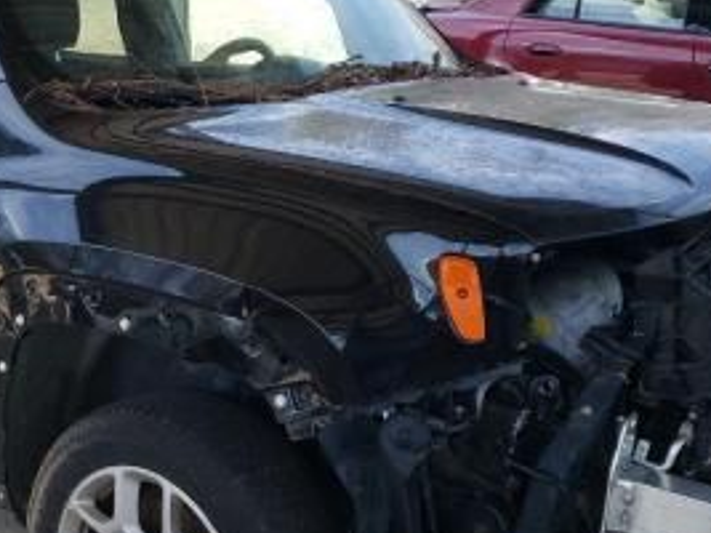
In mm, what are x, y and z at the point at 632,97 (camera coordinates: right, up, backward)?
(708, 435, -3887)

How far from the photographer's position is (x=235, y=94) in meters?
3.55

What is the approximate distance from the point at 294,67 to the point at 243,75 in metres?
0.19

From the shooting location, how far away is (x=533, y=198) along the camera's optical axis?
2833 millimetres

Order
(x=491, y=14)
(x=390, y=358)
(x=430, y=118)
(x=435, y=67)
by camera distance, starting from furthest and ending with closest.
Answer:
(x=491, y=14) > (x=435, y=67) > (x=430, y=118) > (x=390, y=358)

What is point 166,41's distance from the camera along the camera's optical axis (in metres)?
3.72

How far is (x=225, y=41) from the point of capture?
3.84 metres

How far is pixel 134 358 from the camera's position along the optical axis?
329cm

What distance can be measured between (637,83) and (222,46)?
4.66 meters

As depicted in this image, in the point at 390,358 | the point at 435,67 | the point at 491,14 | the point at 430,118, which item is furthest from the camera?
the point at 491,14

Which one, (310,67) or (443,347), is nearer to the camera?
(443,347)

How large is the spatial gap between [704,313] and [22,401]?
1518mm

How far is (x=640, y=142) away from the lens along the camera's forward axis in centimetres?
324

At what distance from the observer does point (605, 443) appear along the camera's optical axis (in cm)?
290

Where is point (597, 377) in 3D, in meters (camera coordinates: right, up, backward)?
(0.47, -0.22, -2.92)

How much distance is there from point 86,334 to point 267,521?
2.19 ft

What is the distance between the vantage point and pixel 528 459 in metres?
2.91

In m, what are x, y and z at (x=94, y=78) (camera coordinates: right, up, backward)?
(-0.62, 0.45, -3.45)

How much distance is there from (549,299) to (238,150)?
2.32 feet

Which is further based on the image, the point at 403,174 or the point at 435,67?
the point at 435,67

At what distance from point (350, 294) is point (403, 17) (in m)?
1.93

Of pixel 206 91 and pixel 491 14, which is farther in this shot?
pixel 491 14

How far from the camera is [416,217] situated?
2.77 metres
